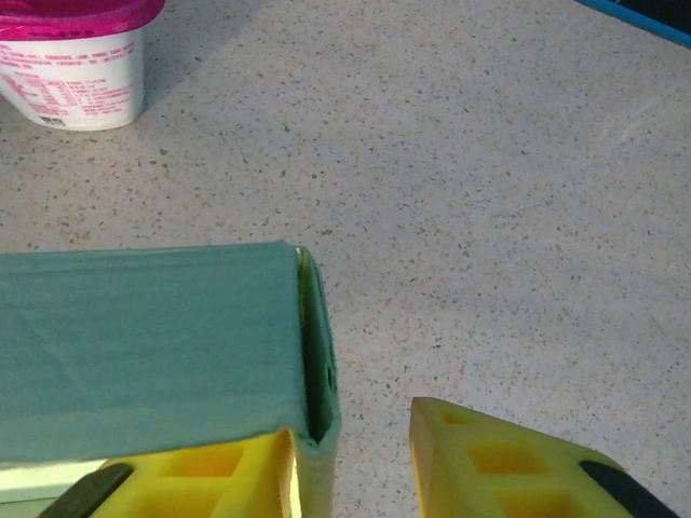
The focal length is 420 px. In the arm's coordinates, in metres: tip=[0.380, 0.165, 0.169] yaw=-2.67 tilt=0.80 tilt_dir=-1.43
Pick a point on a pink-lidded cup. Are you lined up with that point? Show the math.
Pink-lidded cup: at (70, 53)
Where the gripper would land if it went straight down: (265, 401)
Offset right in the picture ≈ -0.096 m
Offset up in the picture ≈ 0.141 m
Picture right, in the arm's axes = (cos(yaw), sin(yaw)) = (cos(-2.67), sin(-2.67)) = (-0.891, -0.454)
Picture up, in the arm's axes = (-sin(yaw), cos(yaw)) = (0.454, -0.891)
Move = offset right × picture right + offset up × picture up = -0.096 × (-0.891, -0.454) + 0.141 × (0.454, -0.891) = (0.150, -0.082) m
New position = tip + move = (0.380, 0.165) + (0.150, -0.082) = (0.530, 0.083) m
Distance to move = √(0.150² + (-0.082)²) = 0.171 m
Lined up (within 0.02 m)? 0.171 ≥ 0.02, so no
